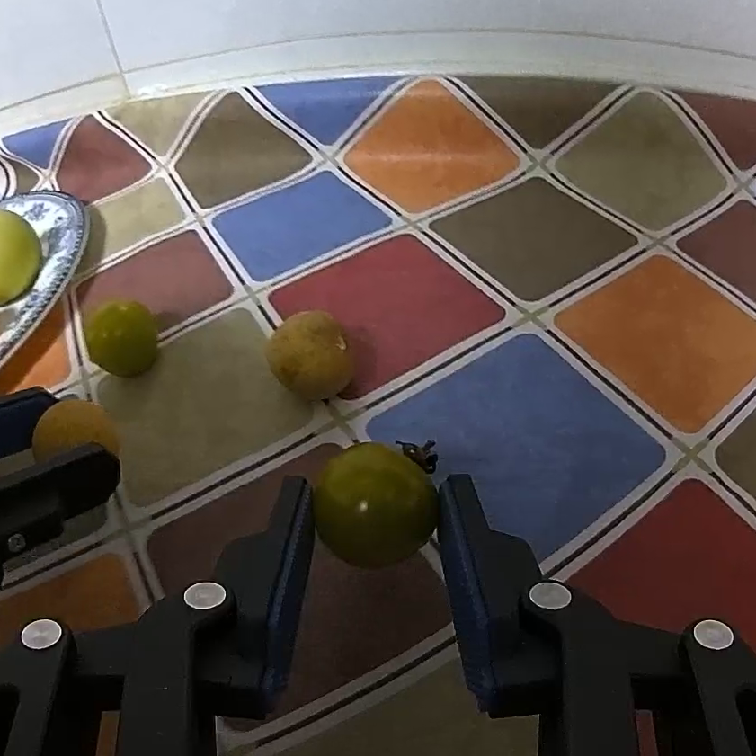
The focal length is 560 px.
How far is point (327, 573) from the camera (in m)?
0.136
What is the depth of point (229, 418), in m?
0.177
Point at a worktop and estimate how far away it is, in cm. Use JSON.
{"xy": [681, 307], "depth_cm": 18.5}
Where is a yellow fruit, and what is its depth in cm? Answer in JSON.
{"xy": [73, 424], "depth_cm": 14.0}
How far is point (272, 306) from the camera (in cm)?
21.1
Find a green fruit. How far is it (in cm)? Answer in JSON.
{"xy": [373, 503], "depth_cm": 10.9}
